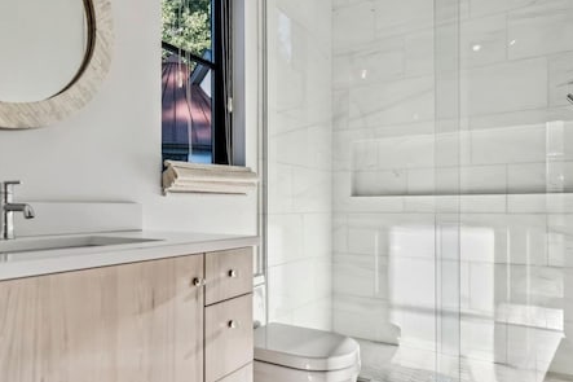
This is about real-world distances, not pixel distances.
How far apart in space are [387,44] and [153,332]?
85.1 inches

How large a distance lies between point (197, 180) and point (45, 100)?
24.8 inches

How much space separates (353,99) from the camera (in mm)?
2624

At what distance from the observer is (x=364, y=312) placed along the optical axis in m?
2.48

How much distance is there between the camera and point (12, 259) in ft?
2.35

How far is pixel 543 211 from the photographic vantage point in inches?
82.4

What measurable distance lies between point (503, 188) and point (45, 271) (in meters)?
2.07

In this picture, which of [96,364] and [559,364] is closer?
[96,364]

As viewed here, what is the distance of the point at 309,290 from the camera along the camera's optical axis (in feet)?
8.16

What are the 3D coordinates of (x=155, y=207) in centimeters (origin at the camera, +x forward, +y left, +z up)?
(160, 49, -6)

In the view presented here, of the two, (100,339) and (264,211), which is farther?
(264,211)

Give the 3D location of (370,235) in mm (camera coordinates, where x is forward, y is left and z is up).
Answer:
(2524, -480, -256)

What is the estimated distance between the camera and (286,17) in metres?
2.47

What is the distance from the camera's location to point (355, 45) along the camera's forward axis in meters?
2.64

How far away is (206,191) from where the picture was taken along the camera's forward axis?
182cm

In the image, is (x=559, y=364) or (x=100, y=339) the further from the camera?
(x=559, y=364)

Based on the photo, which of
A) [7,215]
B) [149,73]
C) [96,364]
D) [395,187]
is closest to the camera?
[96,364]

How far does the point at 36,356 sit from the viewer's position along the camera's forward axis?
0.71m

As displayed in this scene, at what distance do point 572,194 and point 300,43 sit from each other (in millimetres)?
1577

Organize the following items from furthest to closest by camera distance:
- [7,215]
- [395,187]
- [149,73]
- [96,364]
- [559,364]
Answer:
1. [395,187]
2. [559,364]
3. [149,73]
4. [7,215]
5. [96,364]

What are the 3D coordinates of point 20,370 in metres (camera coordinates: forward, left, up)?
(0.69, 0.44, -0.30)

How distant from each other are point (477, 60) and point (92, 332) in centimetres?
214

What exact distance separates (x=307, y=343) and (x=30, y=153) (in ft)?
3.95
